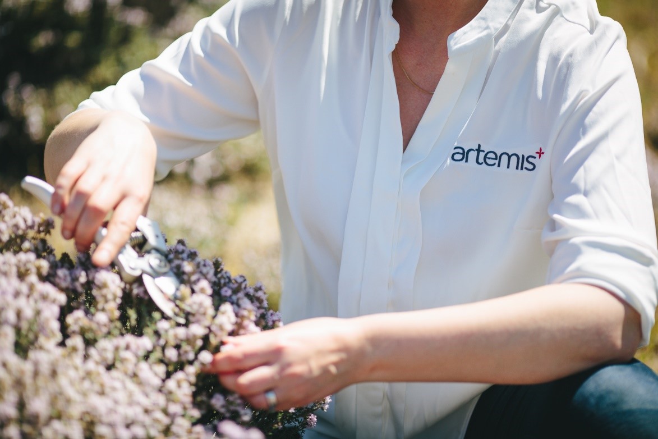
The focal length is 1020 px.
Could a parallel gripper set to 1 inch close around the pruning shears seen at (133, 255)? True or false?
false

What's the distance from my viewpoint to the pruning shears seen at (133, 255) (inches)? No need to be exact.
35 inches

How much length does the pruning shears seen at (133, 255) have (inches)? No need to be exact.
7 inches

